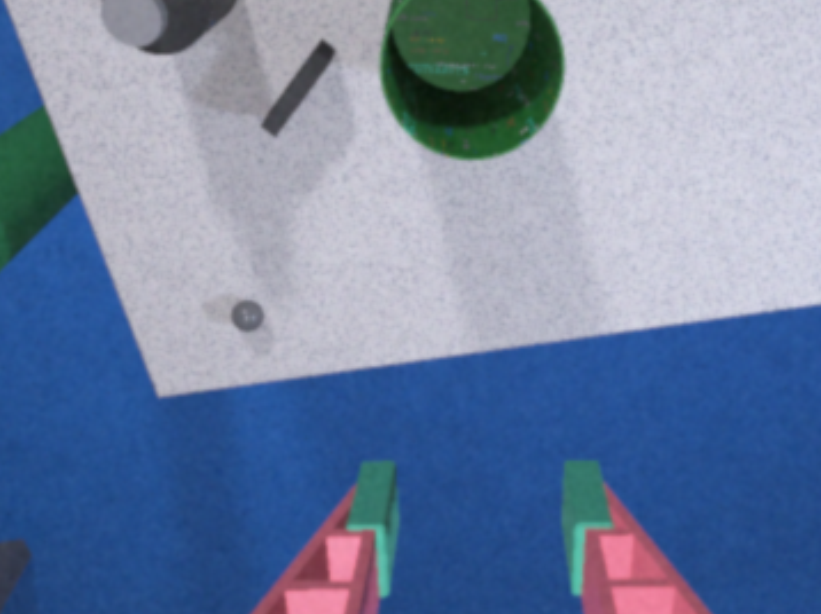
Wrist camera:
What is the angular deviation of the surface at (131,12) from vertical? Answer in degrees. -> 90 degrees
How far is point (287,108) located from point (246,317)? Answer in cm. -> 17.6 cm
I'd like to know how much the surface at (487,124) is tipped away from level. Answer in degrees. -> 90 degrees
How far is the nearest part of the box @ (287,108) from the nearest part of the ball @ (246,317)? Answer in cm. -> 14.6 cm
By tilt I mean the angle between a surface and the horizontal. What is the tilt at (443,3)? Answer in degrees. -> 0 degrees
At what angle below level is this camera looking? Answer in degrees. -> 62 degrees
